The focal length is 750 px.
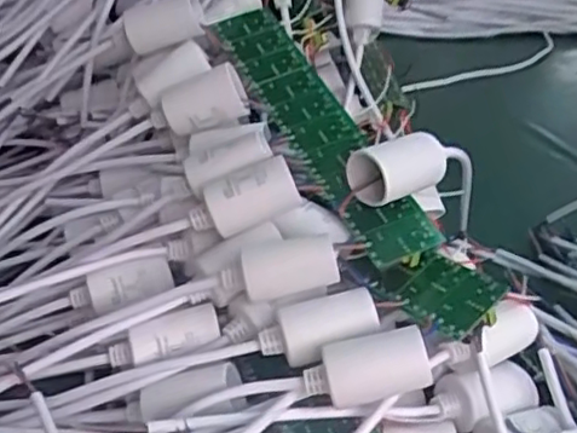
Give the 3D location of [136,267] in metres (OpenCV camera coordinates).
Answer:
(-0.079, 0.026, 0.386)

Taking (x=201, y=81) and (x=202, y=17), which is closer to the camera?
(x=201, y=81)

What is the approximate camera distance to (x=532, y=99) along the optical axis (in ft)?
3.37

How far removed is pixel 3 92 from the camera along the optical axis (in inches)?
21.11

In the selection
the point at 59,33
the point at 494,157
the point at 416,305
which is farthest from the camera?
the point at 494,157

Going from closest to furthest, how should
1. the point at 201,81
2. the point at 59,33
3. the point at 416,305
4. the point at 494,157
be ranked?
the point at 416,305 → the point at 201,81 → the point at 59,33 → the point at 494,157

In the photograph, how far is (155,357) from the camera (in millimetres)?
350

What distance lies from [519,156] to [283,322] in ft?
2.73

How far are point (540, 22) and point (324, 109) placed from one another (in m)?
0.76

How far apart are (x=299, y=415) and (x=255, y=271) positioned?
6.6cm

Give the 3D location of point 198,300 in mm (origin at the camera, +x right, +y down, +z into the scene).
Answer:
(-43, 41, 364)

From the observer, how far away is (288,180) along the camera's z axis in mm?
361

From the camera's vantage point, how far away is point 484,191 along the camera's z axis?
3.675ft

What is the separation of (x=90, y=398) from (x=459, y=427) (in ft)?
0.56

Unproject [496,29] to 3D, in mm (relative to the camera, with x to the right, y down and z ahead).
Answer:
(291, -261, 1053)

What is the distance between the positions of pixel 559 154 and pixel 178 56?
0.82 metres

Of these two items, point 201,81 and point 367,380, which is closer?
point 367,380

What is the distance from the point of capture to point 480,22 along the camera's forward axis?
1.06 metres

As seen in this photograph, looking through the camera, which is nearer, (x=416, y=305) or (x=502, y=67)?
(x=416, y=305)

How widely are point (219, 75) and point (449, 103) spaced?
1.992 ft

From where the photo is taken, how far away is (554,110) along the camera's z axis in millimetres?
1058

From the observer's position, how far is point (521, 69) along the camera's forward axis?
0.97 m

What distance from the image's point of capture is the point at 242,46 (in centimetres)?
45.5
